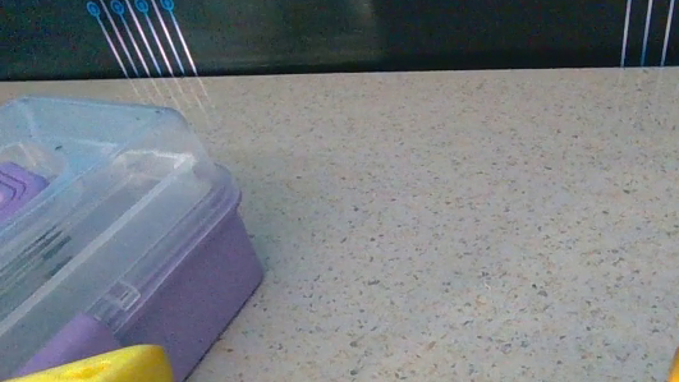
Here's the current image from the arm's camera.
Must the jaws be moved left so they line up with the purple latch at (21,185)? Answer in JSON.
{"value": true}

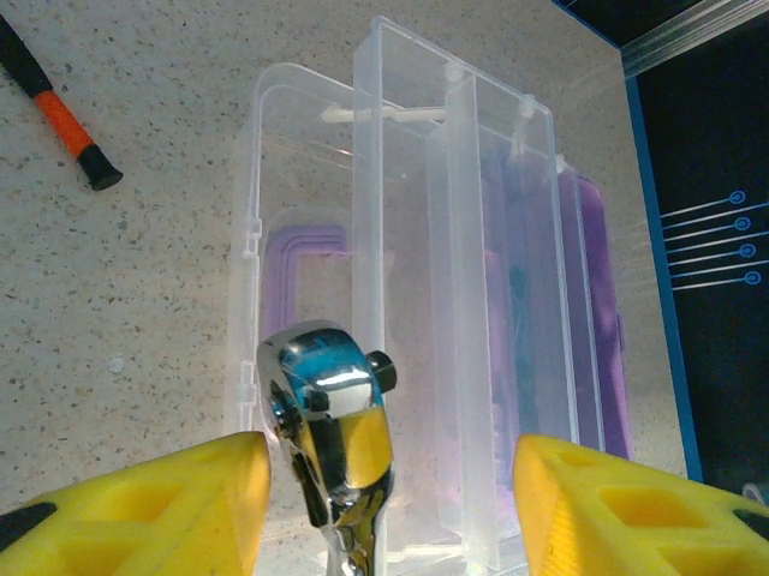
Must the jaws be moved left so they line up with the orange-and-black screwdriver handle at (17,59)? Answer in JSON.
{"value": true}

